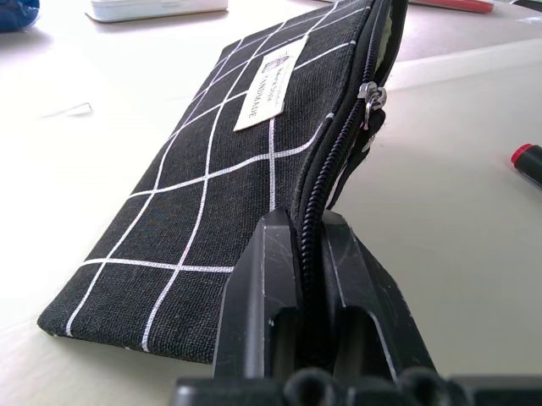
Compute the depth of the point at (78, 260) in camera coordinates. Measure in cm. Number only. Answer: 13.8
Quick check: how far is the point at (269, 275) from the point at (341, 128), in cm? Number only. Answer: 5.2
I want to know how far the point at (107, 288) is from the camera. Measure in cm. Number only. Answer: 12.4
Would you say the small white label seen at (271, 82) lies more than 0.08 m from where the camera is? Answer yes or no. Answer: Yes
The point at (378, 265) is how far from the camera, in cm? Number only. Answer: 6.8
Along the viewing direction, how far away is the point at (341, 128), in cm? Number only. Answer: 9.7
